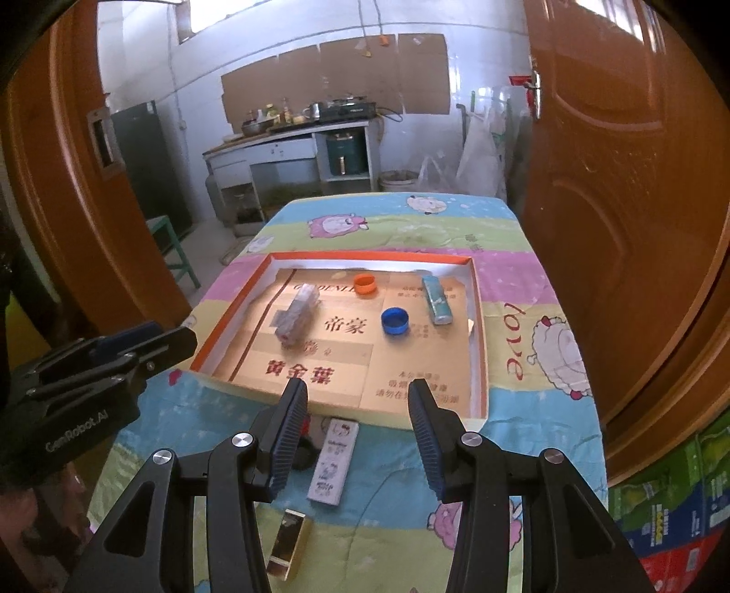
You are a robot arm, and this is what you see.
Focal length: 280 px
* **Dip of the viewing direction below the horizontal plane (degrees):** 40
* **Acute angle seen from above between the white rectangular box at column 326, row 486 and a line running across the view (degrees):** 79
